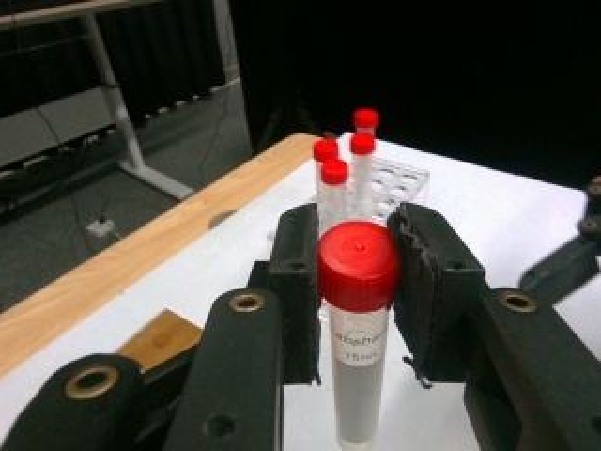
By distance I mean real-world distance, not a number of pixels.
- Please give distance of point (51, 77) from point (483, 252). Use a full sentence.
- A string stretched from point (51, 77) to point (483, 252) would measure 196.6 cm.
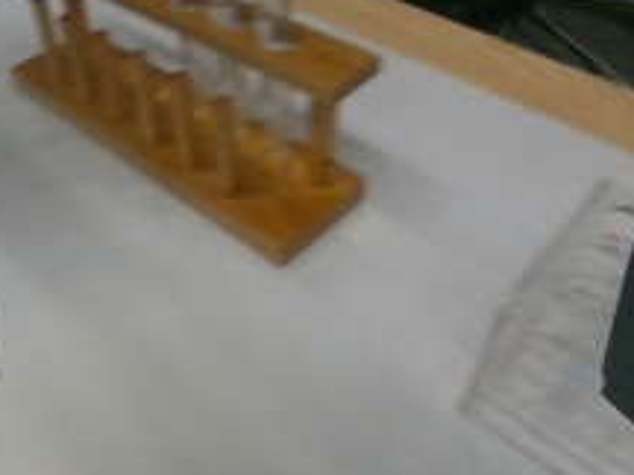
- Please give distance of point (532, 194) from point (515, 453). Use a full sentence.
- A string stretched from point (532, 194) to point (515, 453) would measure 15.1 cm.
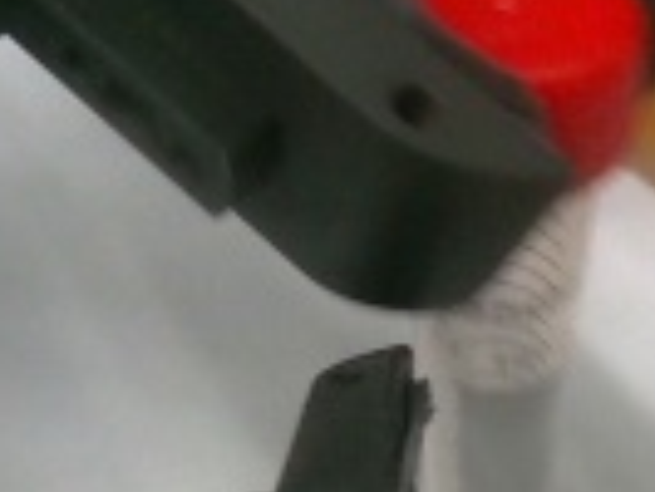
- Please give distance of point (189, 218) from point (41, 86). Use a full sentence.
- A string stretched from point (189, 218) to point (41, 86) would measure 8.3 cm.
